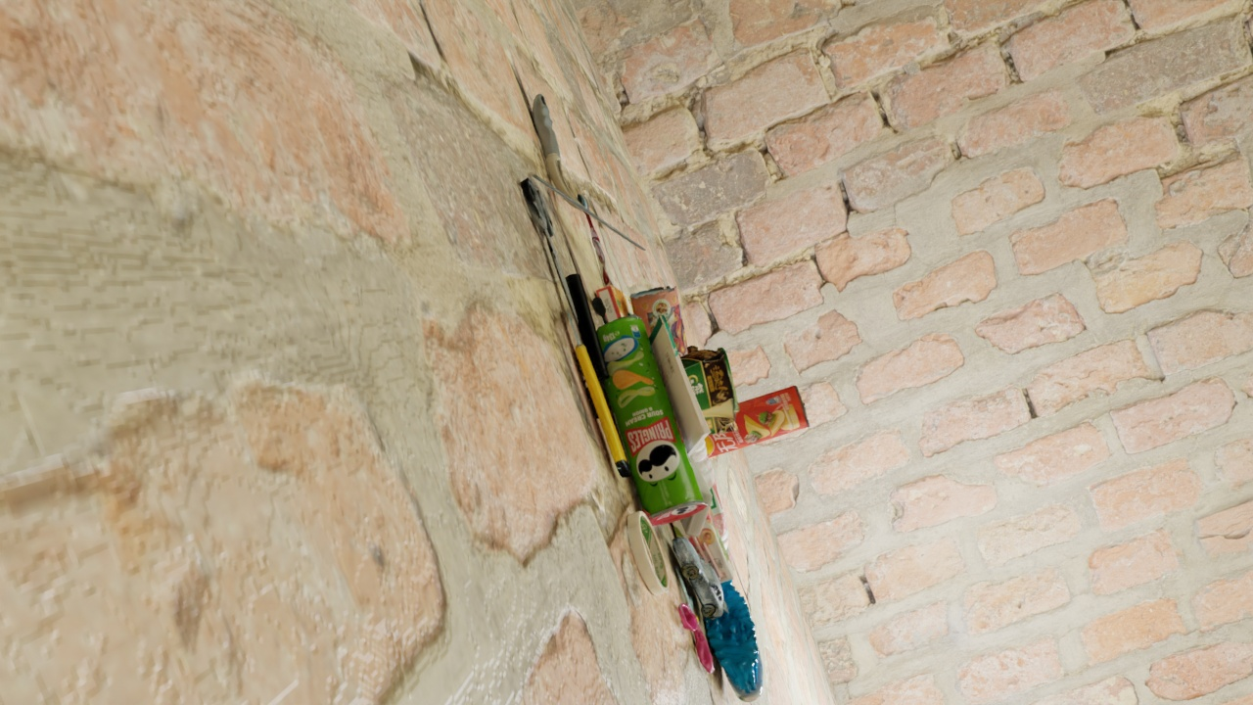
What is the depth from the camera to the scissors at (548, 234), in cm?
101.8
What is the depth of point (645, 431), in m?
0.989
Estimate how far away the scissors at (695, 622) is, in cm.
102.5
